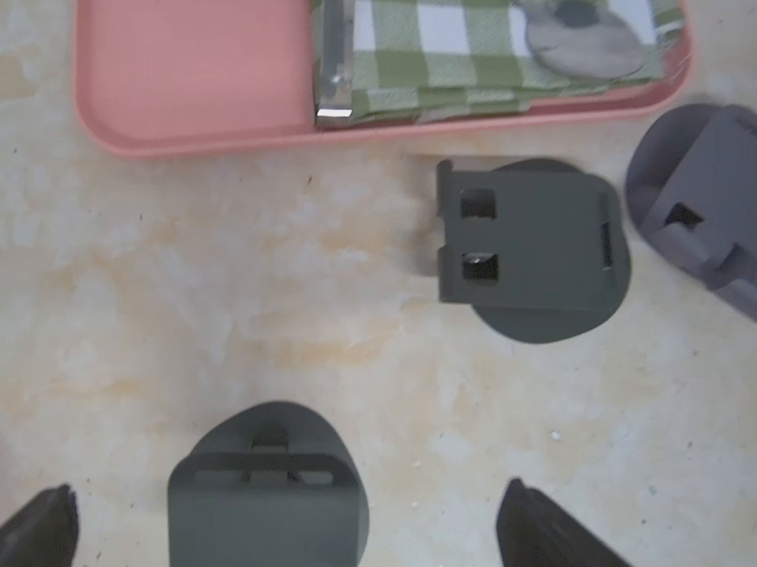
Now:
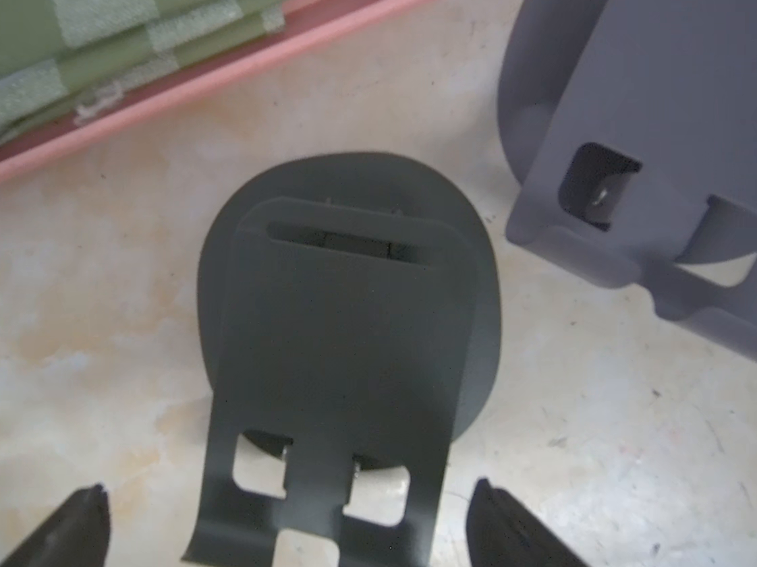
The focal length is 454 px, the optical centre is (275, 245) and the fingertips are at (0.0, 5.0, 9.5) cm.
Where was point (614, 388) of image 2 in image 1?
[673, 344]
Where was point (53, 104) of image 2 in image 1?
[407, 110]
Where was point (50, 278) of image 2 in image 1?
[354, 203]
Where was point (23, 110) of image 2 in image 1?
[392, 107]
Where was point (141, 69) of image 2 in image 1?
[455, 107]
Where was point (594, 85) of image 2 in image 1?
[684, 178]
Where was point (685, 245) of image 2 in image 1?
[720, 264]
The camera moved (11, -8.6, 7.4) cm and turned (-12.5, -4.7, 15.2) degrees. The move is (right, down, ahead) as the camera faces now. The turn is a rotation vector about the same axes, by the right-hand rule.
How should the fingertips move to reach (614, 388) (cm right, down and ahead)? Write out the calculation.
Same point in image 1: (673, 344)
Lens distortion: small
Without the rotation = (673, 344) rotated by (12.5, 4.7, -15.2) degrees = (745, 127)
Disparity in y = 127 - 388 = -261 px
Pixels from centre = 127 - 245 = -118 px
Depth = (focal length * move down - pixels from centre * move ahead) / disparity = (454 * (-8.6) - (-118) * 7.4) / (-261) = (-3904.4 - (-873.2)) / (-261) = -3031.2 / (-261) = 11.6 cm
Right of the camera: about 8.7 cm
Down from the camera: about 3.4 cm
Offset = (right, down, depth) - fingertips = (8.7, 3.4, 11.6) - (0.0, 5.0, 9.5) = (8.7, -1.6, 2.1) cm
Between the fingers? no
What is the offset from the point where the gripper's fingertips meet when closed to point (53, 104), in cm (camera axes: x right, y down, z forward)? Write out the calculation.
Same point in image 1: (407, 110)
Lens distortion: small
Without the rotation = (407, 110) rotated by (12.5, 4.7, -15.2) degrees = (405, -53)
Disparity in x = 405 - 53 = 352 px
Pixels from centre = 405 - 275 = 130 px
Depth = (focal length * move right - pixels from centre * move ahead) / disparity = (454 * 11 - 130 * 7.4) / 352 = (4994 - 962) / 352 = 4032 / 352 = 11.5 cm
Right of the camera: about -5.6 cm
Down from the camera: about -3.3 cm
Offset = (right, down, depth) - fingertips = (-5.6, -3.3, 11.5) - (0.0, 5.0, 9.5) = (-5.6, -8.3, 2.0) cm
Between the fingers? no
